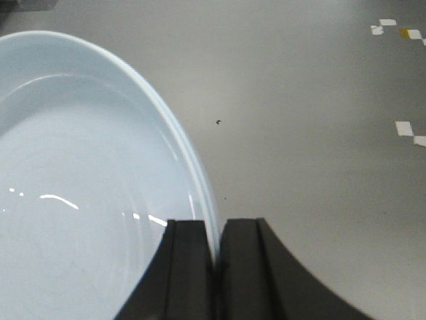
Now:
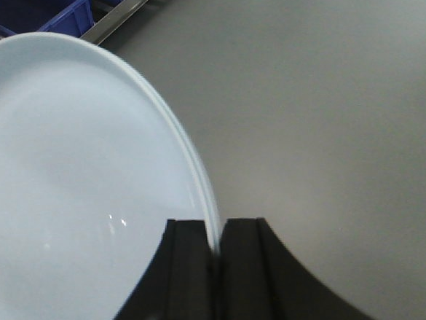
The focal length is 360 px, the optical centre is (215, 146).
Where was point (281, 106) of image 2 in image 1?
[250, 81]
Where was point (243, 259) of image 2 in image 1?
on the gripper
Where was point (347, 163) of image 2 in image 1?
[312, 126]
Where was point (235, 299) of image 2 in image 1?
on the gripper
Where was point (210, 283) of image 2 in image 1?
on the gripper
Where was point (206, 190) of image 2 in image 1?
moved
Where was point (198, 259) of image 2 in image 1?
on the gripper
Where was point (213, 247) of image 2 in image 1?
on the gripper
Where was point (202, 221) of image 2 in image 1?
on the gripper
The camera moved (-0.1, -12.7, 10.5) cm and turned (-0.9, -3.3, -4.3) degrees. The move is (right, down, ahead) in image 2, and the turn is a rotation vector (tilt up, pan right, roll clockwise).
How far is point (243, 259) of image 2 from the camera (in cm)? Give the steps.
Match in image 1: it moves with the camera, so can't triangulate
Depth by eye ≈ 9.1 cm
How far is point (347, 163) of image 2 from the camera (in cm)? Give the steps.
Match in image 1: (312, 126)
Lens distortion: small
With the camera's turn undone = (312, 126) rotated by (0.9, 3.3, 4.3) degrees = (336, 128)
Disparity in y = 128 - 163 = -35 px
Pixels from centre = 128 - 146 = -18 px
Depth = (focal length * move down - pixels from centre * move ahead) / disparity = (360 * (-12.7) - (-18) * 10.5) / (-35) = (-4572 - (-189)) / (-35) = -4383 / (-35) = 125.2 cm
